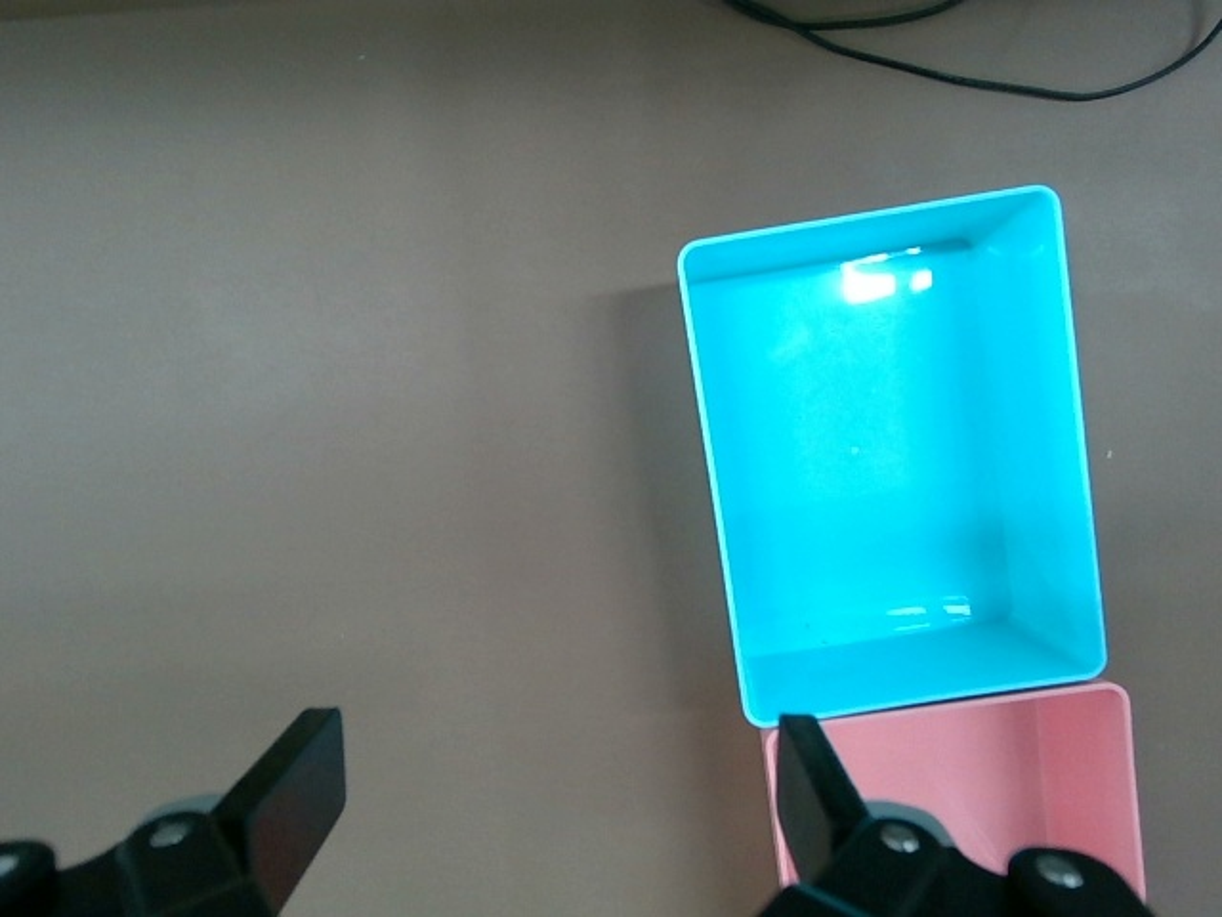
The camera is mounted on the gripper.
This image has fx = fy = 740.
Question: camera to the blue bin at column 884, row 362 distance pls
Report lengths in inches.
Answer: 22

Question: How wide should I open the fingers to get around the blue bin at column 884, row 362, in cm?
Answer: 25

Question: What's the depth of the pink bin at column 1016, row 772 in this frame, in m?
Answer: 0.58

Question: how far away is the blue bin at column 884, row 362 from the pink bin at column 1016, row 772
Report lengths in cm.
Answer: 34

